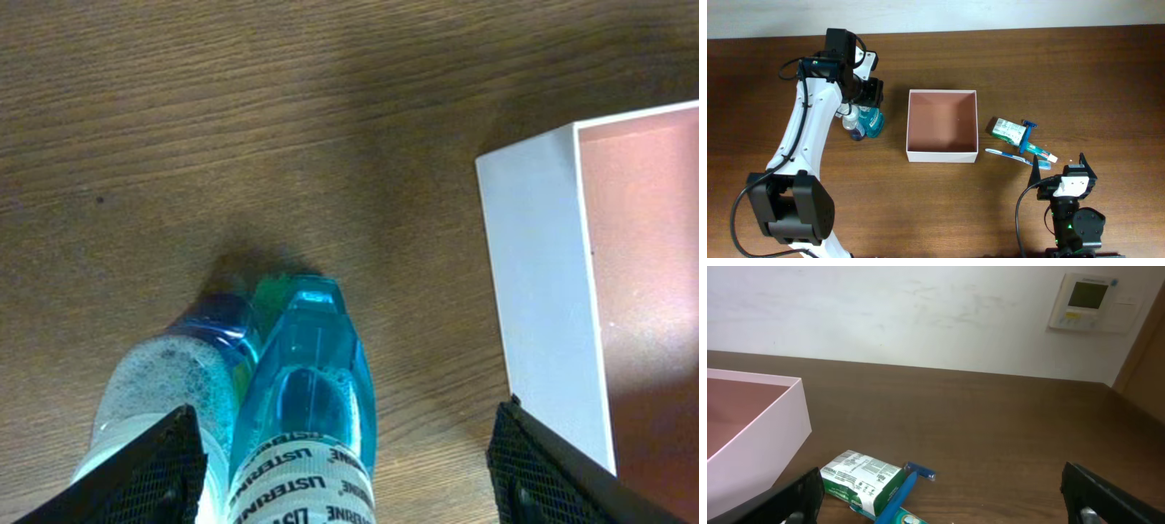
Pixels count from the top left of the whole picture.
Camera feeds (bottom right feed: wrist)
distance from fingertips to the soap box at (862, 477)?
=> about 0.183 m
